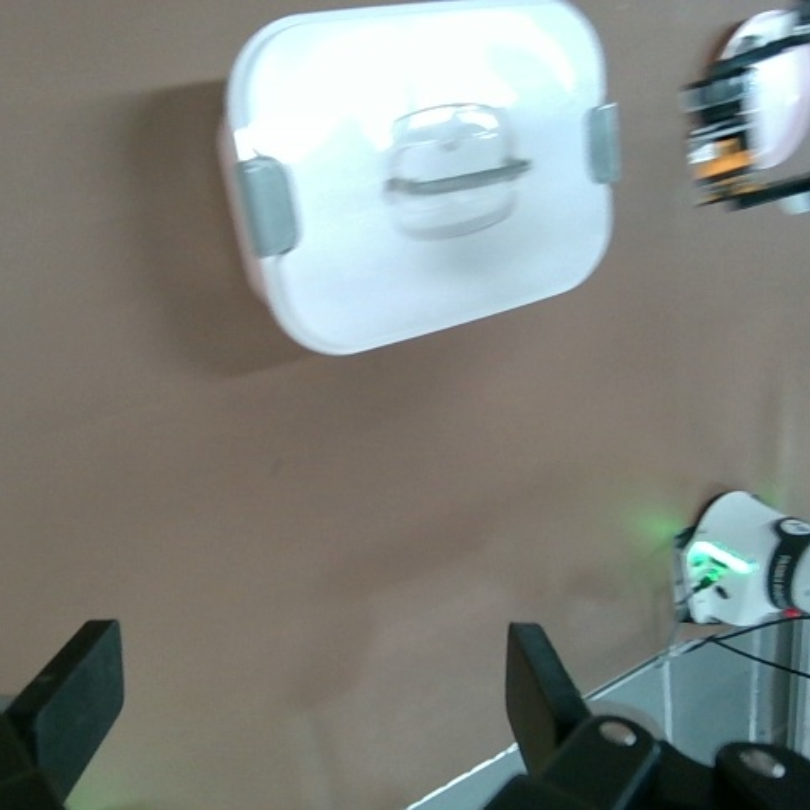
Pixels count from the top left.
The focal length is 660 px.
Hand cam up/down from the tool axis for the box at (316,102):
Up
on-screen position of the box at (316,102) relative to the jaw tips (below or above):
Above
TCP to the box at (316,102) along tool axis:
12.4 inches
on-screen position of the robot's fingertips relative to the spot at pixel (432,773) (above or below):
Above
